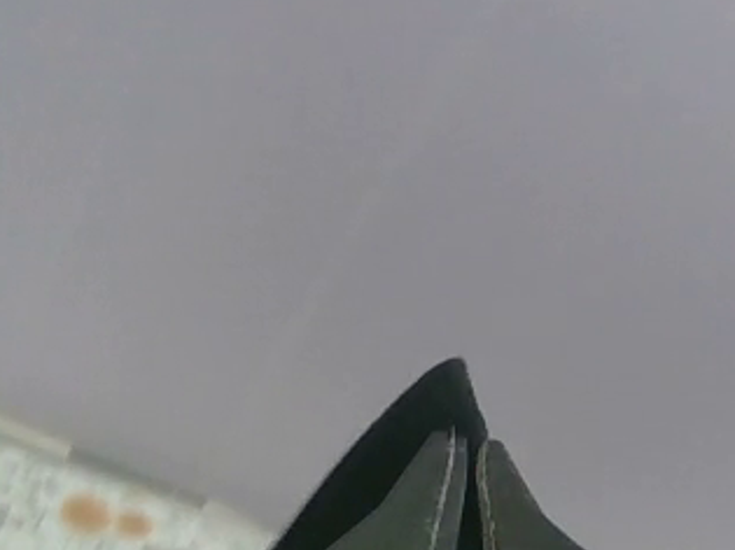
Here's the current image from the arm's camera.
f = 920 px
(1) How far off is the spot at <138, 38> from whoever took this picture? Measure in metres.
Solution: ~0.65 m.
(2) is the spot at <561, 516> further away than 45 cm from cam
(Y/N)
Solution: Y.
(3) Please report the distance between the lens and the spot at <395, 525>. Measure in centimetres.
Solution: ~10 cm.
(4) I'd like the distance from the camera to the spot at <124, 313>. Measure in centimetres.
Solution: ~76 cm.
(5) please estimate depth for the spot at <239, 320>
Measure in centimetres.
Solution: ~76 cm.
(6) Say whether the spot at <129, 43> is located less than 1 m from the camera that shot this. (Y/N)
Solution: Y.
